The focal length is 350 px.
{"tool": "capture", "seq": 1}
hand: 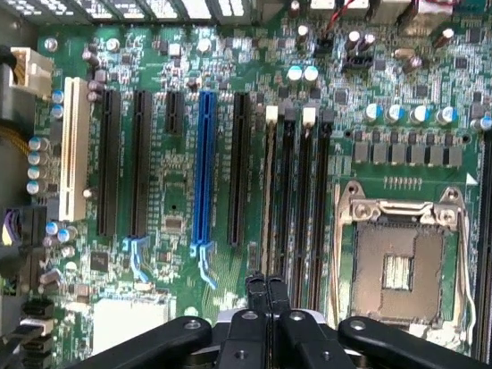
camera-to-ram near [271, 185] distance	21 centimetres
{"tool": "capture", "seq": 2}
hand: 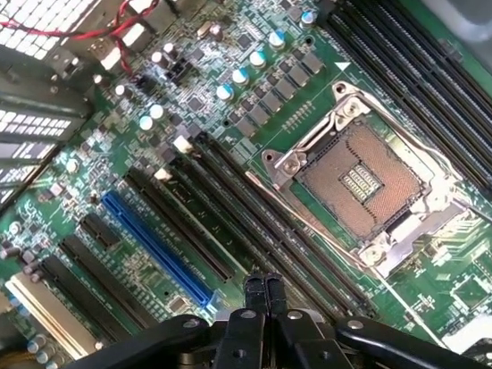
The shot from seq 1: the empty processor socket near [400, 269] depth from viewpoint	20 centimetres
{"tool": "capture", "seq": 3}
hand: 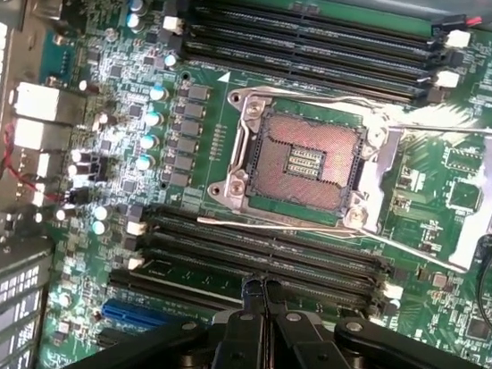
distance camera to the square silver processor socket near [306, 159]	21 centimetres
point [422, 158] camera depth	20 centimetres
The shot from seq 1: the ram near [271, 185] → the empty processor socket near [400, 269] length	9 centimetres
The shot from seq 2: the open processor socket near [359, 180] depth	21 centimetres
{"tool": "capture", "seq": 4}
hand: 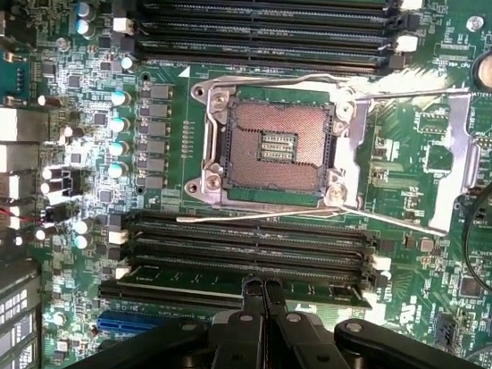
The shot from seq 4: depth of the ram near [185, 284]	19 centimetres
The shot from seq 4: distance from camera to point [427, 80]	19 centimetres
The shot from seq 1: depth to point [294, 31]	21 centimetres
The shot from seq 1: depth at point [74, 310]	22 centimetres
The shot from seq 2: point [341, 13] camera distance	19 centimetres
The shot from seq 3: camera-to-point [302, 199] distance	21 centimetres
